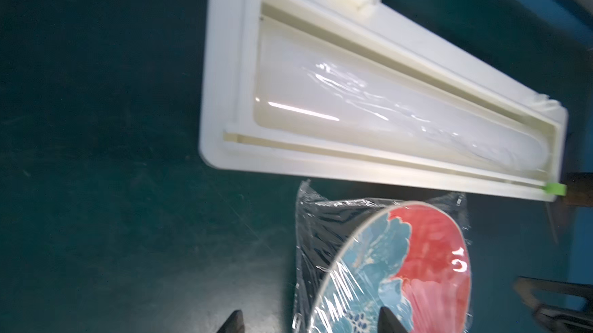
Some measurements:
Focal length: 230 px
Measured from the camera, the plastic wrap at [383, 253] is 8.3 inches away.
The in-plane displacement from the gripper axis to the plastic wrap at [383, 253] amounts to 2.6 inches to the right and 2.5 inches down.
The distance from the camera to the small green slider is 9.1 inches.
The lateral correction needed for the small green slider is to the right.
